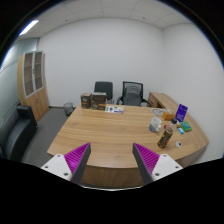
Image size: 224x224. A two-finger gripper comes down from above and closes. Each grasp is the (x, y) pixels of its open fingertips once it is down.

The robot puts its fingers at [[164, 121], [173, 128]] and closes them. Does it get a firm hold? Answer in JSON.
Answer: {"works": false, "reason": "misses"}

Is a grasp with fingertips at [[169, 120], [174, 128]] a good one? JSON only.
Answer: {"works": true}

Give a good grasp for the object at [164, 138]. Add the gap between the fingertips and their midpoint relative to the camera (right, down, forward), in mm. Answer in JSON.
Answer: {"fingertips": [[169, 121], [176, 127]], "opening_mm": 63, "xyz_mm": [356, 75, 422]}

